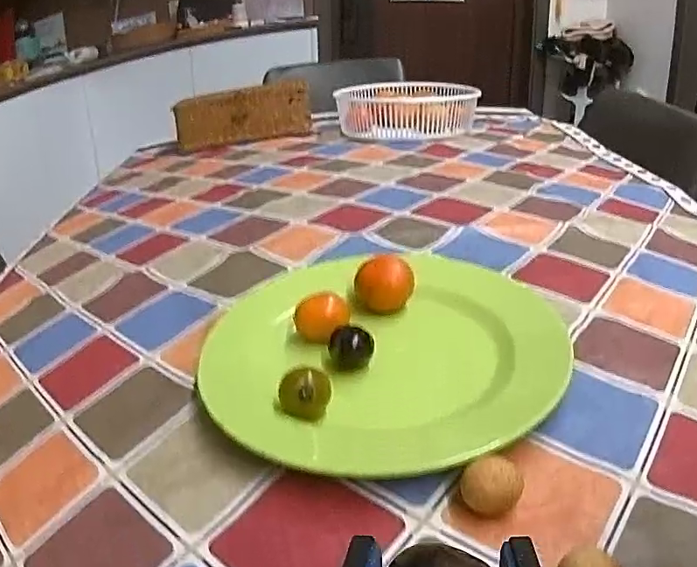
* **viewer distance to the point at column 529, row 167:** 71.6 cm
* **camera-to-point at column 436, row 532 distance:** 21.1 cm
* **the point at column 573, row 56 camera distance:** 192.1 cm
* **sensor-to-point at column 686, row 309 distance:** 36.4 cm
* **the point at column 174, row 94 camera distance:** 191.2 cm
